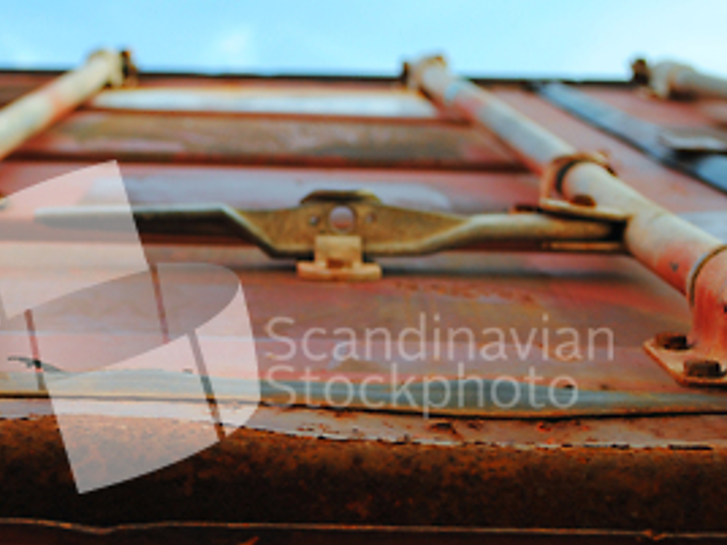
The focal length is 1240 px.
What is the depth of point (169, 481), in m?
0.57
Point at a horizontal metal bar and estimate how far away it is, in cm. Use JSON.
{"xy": [275, 394], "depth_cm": 63.0}
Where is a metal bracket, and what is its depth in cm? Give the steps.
Location: (362, 229)
Edge pixels: (36, 218), (617, 234)
Span in pixels = sqrt((617 - 36)^2 + (234 - 218)^2) = 581 px
Real span: about 43.0 cm
Depth = focal length * real span / span in pixels = 1240 * 43.0 / 581 = 91.8 cm
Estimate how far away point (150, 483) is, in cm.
57.4
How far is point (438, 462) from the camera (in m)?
0.58
